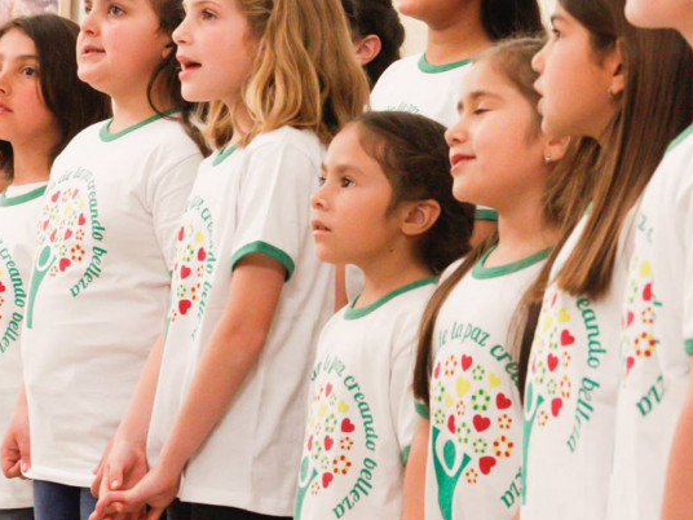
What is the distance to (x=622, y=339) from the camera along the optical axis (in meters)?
1.64

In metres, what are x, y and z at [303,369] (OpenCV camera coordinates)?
(-0.07, 0.19, 2.58)

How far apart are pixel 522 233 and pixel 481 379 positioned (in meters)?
0.24

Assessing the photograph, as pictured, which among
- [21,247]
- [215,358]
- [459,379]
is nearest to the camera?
[459,379]

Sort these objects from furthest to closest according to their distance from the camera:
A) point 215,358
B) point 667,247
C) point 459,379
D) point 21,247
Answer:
point 21,247 → point 215,358 → point 459,379 → point 667,247

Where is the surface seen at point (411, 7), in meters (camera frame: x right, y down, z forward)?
(0.12, -0.46, 2.72)

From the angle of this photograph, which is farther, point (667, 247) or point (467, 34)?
point (467, 34)

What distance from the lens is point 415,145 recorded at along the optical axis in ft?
7.99

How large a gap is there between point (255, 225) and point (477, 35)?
57cm

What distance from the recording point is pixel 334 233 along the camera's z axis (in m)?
2.38

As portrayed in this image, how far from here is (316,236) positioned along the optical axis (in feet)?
7.92

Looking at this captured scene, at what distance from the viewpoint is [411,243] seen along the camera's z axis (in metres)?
2.45

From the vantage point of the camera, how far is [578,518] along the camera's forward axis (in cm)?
177

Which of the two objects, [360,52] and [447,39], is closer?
[447,39]

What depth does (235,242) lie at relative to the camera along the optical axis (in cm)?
255

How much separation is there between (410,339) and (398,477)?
8.3 inches

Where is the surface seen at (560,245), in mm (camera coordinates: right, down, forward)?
(275, -19, 1910)

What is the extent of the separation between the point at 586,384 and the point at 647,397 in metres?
0.22

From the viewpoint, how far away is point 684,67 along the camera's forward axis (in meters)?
1.77

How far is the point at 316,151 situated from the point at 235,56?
26cm

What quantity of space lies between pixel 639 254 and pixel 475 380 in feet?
1.63

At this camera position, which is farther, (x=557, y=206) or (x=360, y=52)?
(x=360, y=52)

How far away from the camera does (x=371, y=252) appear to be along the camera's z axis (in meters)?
2.40
